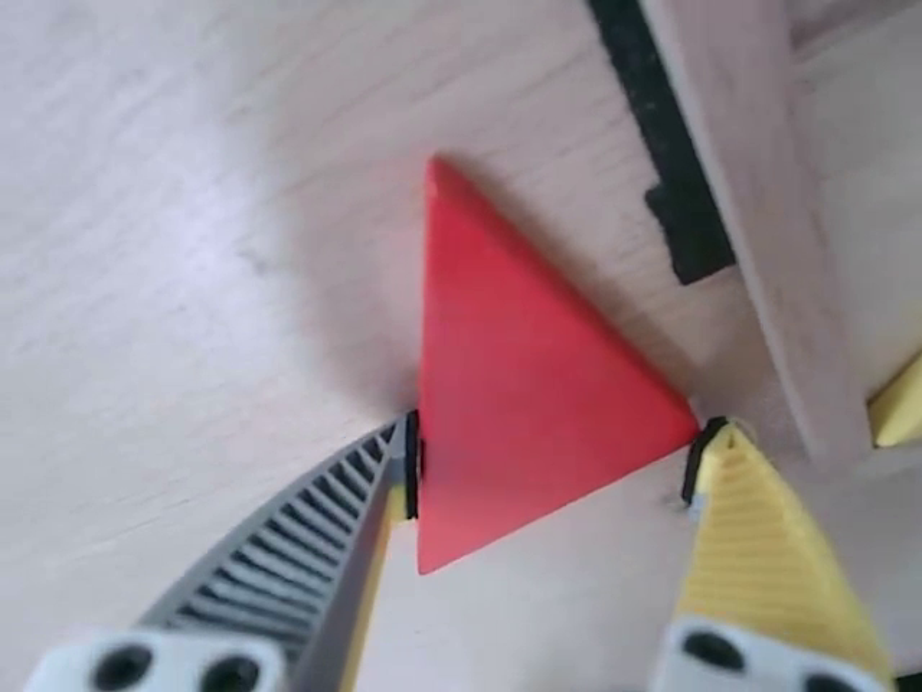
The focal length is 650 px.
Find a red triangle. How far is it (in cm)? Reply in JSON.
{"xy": [542, 407], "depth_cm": 10.9}
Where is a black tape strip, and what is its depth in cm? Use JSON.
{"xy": [680, 202], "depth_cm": 8.5}
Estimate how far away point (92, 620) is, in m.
0.157
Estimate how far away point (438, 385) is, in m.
0.105
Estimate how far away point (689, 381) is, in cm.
11.3
